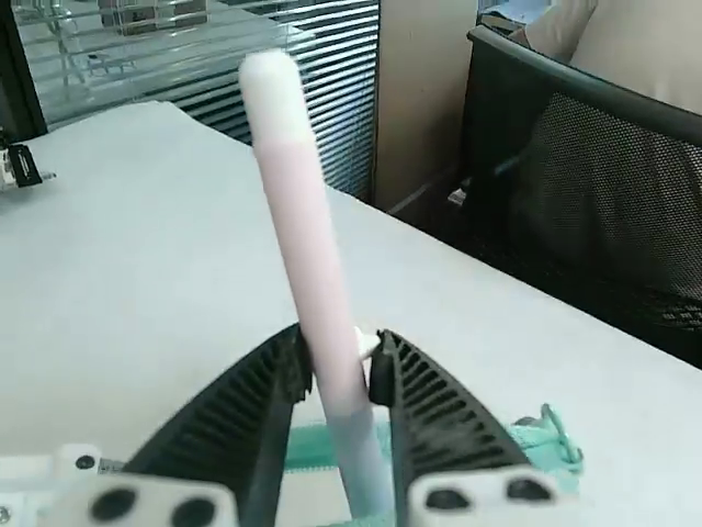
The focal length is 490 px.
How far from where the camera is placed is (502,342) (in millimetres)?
450

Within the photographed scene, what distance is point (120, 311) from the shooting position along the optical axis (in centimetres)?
42.6

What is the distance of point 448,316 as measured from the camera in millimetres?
465

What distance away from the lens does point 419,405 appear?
103mm

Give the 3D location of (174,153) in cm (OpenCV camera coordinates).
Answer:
(-23.6, -13.9, 62.2)

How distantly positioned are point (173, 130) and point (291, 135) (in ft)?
2.027

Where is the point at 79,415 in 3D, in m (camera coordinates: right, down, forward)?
(-0.202, 0.108, 0.353)

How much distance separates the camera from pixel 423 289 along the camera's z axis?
488 mm

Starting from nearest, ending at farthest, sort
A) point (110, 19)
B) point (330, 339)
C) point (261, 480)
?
1. point (261, 480)
2. point (330, 339)
3. point (110, 19)

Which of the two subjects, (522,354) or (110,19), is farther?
(110,19)

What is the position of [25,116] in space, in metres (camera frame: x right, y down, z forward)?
(-0.421, -0.183, 0.616)

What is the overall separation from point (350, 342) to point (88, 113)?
73.6cm

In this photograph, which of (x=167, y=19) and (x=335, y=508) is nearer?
(x=335, y=508)

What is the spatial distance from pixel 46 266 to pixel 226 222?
17.0 cm

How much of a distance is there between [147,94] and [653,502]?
2.680 ft

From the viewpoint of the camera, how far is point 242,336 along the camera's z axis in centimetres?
42.2

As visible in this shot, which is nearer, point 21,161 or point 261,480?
point 261,480

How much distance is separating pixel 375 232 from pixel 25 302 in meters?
0.333

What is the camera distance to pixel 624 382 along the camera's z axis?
43.4cm

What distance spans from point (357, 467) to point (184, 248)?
0.399 metres

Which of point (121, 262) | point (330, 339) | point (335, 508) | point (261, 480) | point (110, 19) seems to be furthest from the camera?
point (110, 19)

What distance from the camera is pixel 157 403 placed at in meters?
0.367

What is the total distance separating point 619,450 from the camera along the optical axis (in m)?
0.384
